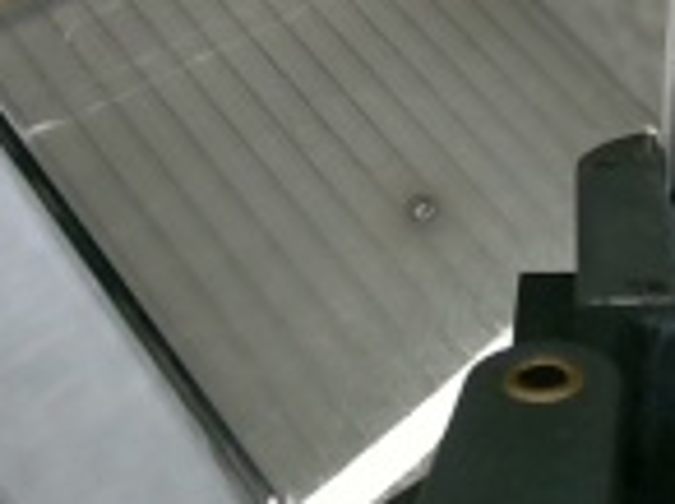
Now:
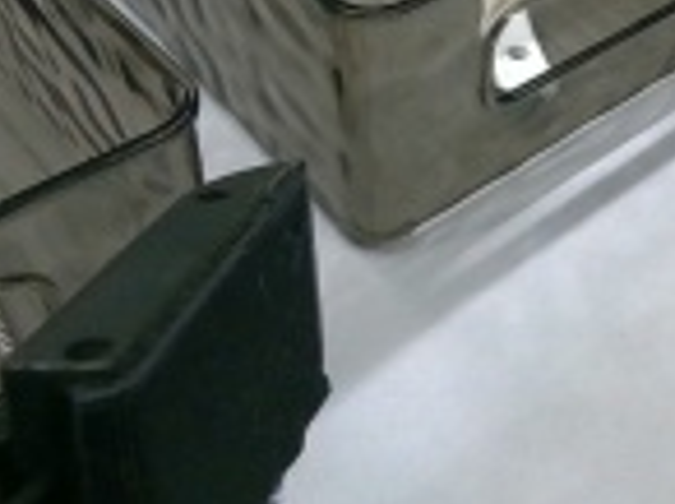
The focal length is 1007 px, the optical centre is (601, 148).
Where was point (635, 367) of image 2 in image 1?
out of view
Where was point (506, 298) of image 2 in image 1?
out of view
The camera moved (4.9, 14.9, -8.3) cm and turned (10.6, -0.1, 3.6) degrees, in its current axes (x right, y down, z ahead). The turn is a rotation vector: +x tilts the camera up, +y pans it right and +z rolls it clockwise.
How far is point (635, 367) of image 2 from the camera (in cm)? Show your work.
Match in image 1: out of view, so can't triangulate
Depth ≈ 23.6 cm
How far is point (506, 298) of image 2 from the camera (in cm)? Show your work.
Match in image 1: out of view, so can't triangulate
Depth ≈ 24.5 cm
